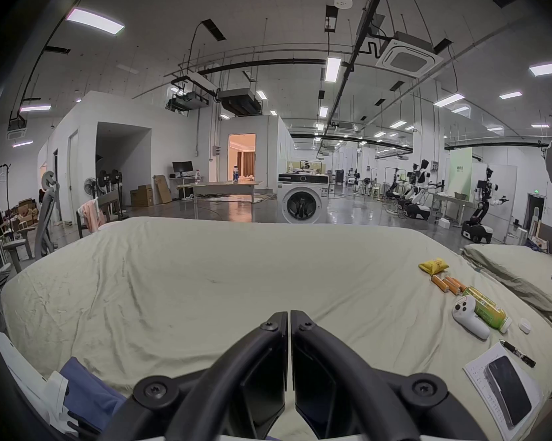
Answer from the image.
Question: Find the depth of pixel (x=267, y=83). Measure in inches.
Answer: 283.6 in.

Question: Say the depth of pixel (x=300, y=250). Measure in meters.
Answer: 0.687 m.

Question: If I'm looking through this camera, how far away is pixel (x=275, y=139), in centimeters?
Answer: 672.9 cm.

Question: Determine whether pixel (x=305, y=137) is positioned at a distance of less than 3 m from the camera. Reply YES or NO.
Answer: NO.

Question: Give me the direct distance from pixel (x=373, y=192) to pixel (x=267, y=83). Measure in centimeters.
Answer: 680.5 cm.

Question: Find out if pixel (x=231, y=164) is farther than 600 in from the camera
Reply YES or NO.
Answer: NO.

